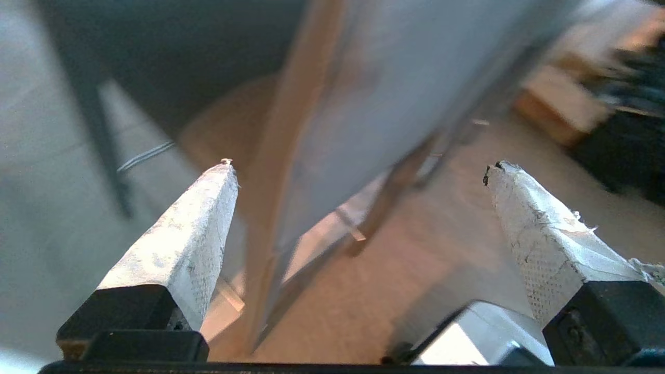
1. If I'm looking through this camera, how far away is the surface at 500,239 (centimeters)?
111.9
